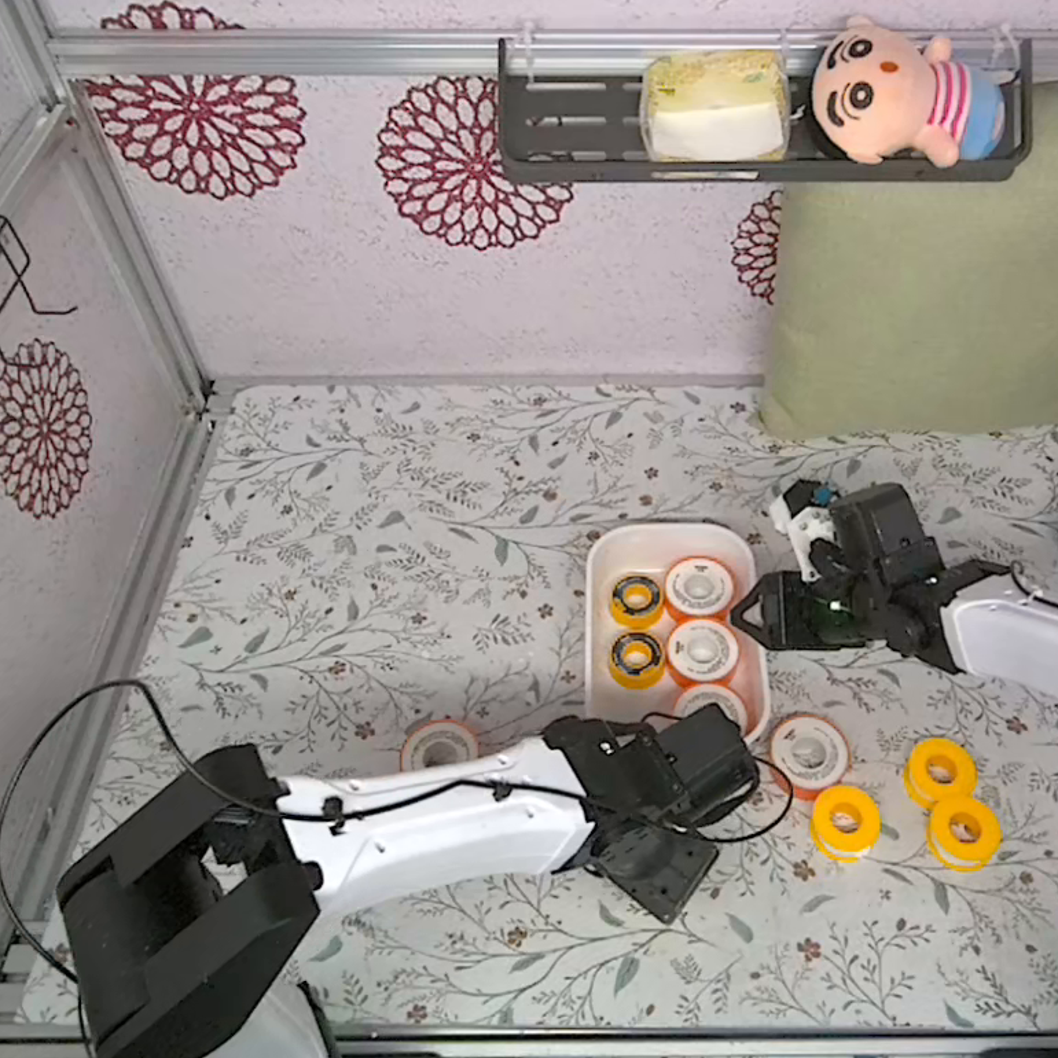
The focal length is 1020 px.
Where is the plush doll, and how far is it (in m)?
(880, 94), 0.859 m
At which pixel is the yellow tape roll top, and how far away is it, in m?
(937, 768), 0.917 m
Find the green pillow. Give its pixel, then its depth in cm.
(900, 305), 103.2 cm
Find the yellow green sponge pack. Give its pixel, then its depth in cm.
(700, 106), 92.3 cm
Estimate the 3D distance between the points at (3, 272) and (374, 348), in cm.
43.7
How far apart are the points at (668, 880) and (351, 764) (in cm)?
34.0
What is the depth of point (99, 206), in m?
1.05
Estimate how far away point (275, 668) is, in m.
1.00
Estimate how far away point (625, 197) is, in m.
1.10
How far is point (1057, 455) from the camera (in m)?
1.17
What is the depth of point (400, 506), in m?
1.13
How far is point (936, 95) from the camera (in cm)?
88.5
